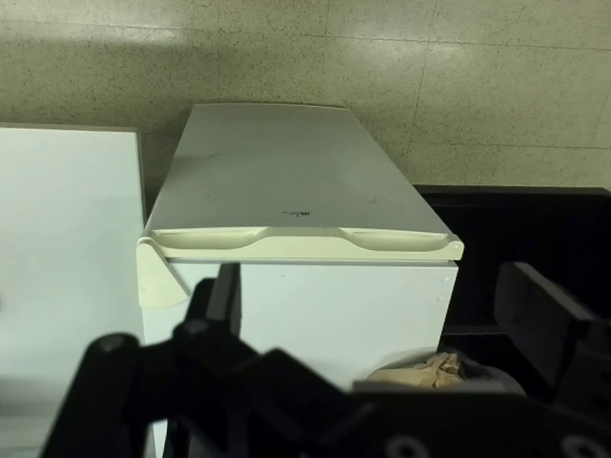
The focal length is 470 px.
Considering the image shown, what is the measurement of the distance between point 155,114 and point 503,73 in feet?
3.321

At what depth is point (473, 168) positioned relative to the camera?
1501 millimetres

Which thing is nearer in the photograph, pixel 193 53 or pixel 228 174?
pixel 228 174

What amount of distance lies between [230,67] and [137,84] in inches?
10.49

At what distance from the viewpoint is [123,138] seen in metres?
0.725

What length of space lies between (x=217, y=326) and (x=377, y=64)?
133.2cm

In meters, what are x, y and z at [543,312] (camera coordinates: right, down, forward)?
(0.068, 0.024, 0.137)

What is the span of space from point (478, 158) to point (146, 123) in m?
1.021

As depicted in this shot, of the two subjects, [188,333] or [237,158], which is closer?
[188,333]

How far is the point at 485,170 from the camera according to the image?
1507 millimetres

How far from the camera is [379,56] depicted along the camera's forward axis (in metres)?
1.325

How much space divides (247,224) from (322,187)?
200 millimetres

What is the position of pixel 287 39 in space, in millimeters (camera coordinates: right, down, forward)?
(-51, -522, 1282)

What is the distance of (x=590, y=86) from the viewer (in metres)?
1.424

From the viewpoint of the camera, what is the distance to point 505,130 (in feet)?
4.776

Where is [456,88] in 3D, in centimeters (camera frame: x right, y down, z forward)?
(43.7, -40.9, 138.5)

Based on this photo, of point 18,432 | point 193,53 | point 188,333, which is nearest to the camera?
point 188,333

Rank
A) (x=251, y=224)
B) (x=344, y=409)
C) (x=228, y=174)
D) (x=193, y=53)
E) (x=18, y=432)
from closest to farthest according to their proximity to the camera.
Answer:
(x=344, y=409) → (x=251, y=224) → (x=228, y=174) → (x=18, y=432) → (x=193, y=53)

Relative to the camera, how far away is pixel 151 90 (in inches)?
51.60

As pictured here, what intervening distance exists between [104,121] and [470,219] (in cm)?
113.2

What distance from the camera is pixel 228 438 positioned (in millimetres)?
103

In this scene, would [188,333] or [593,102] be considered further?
[593,102]

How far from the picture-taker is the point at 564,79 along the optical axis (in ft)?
4.616
